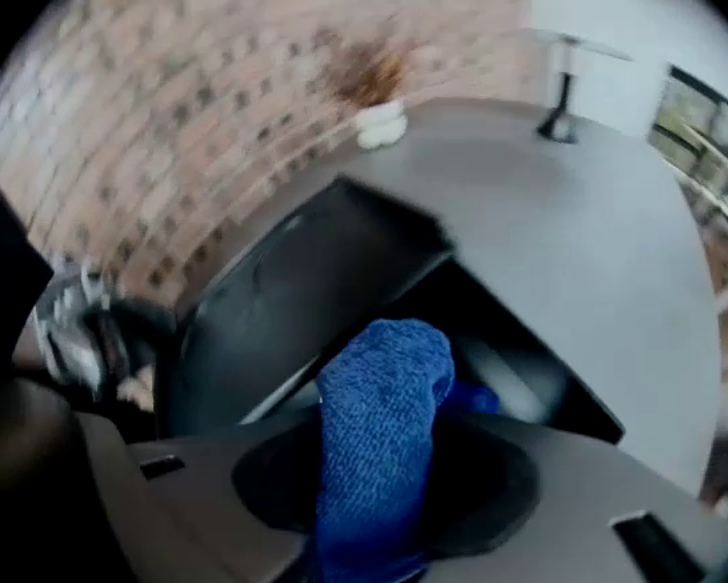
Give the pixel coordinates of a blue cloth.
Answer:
[383,407]

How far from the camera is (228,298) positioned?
15.6 cm

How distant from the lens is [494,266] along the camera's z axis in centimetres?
16.6

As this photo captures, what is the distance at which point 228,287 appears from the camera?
16.5cm

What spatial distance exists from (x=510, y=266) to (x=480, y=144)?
0.297 meters

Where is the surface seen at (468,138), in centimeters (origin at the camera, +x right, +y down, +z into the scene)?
(20.4, -31.5, 32.2)

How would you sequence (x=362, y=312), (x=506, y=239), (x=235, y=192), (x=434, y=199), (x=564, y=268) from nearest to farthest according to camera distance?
1. (x=362, y=312)
2. (x=564, y=268)
3. (x=506, y=239)
4. (x=434, y=199)
5. (x=235, y=192)

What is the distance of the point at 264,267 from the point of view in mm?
156

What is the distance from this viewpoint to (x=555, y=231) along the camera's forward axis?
0.158 m

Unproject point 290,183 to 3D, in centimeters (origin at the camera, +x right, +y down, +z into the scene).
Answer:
(-19.2, -27.7, 47.5)

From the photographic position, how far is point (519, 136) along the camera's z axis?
28.1cm

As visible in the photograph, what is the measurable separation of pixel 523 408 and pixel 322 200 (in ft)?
0.761

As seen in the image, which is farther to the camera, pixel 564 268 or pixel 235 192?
pixel 235 192

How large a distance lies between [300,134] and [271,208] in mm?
312

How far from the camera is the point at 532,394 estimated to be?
0.100m

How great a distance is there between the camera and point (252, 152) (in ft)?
1.567

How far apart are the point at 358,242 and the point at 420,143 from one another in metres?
0.383

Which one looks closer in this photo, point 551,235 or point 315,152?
point 551,235
